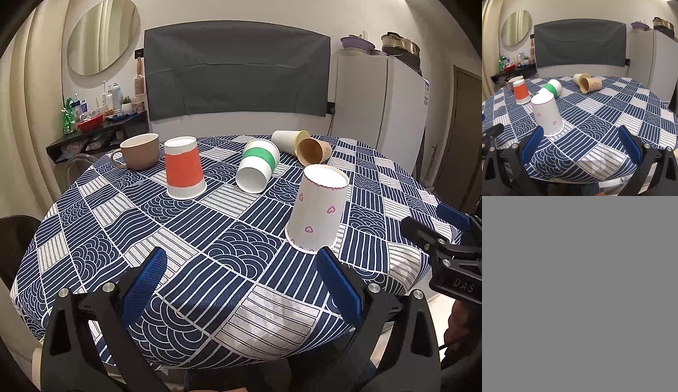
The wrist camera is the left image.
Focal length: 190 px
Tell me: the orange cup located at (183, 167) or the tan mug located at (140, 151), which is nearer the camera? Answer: The nearer one is the orange cup.
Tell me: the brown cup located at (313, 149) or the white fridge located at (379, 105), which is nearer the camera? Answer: The nearer one is the brown cup.
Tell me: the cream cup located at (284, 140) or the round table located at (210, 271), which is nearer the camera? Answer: The nearer one is the round table.
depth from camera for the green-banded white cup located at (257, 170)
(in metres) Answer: That's 0.285 metres.
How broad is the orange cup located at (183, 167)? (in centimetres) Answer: Maybe 6.0 centimetres.
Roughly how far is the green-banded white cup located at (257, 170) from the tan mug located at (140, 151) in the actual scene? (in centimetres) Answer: It comes to 26.2 centimetres.
